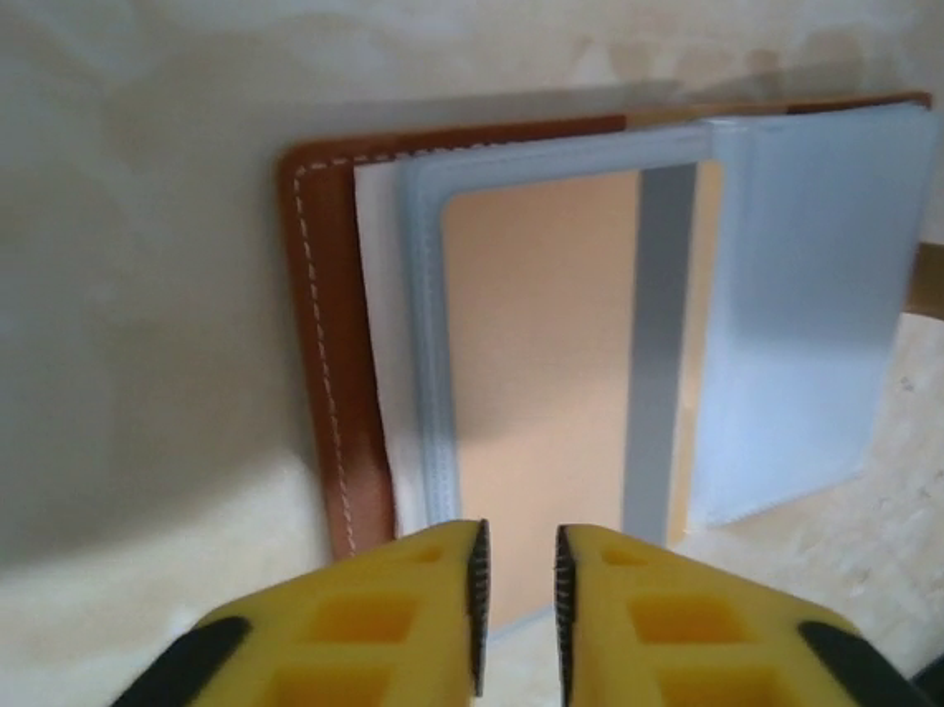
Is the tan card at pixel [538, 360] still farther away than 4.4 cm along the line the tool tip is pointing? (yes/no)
no

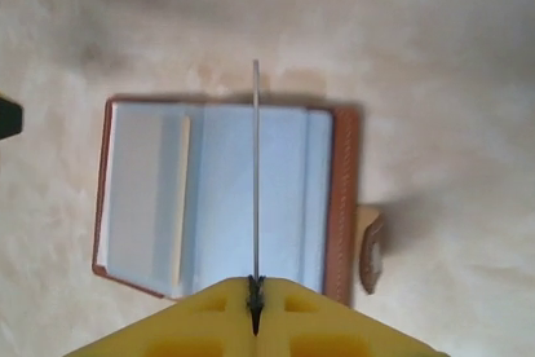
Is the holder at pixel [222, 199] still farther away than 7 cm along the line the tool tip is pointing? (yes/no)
yes

